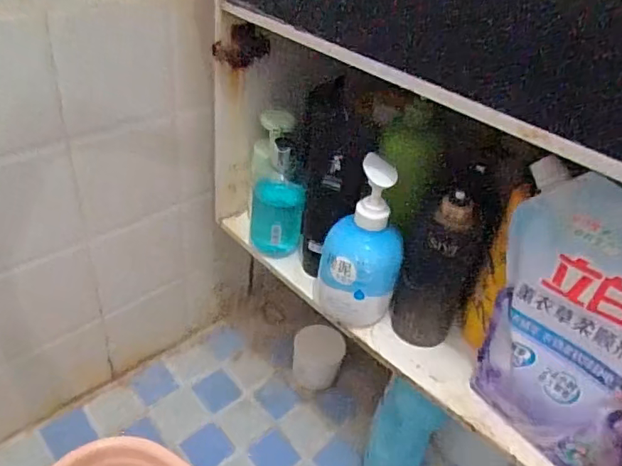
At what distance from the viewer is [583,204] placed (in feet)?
1.439

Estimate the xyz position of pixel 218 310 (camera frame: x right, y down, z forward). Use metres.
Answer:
(-0.177, 0.147, 0.981)

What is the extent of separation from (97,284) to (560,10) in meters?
0.655

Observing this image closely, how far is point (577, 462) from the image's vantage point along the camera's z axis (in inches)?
18.96

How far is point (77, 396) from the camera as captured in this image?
825 mm

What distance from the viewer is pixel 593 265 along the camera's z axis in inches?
17.29

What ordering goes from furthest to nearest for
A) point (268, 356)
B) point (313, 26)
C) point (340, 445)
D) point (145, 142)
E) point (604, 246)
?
point (268, 356) > point (340, 445) > point (145, 142) > point (313, 26) > point (604, 246)

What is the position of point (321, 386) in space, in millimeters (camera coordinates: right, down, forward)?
(18, 268, 907)

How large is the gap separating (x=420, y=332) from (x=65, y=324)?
0.508m

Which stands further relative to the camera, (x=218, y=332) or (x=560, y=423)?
(x=218, y=332)

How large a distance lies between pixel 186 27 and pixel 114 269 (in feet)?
1.173

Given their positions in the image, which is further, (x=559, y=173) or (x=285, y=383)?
(x=285, y=383)

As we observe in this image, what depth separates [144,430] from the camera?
0.811 meters

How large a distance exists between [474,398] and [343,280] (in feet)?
0.599

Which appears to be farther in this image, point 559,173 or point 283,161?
point 283,161

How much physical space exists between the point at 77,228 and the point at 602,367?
0.599 m

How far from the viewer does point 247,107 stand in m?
0.664

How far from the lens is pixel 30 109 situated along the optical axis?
55.8 centimetres

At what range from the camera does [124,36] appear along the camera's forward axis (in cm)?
59.5

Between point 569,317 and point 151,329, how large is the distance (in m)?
0.657

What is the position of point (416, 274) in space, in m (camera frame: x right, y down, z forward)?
(0.116, 0.046, 0.580)

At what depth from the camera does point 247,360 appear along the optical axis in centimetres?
95.0

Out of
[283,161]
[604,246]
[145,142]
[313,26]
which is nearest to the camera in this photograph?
[604,246]
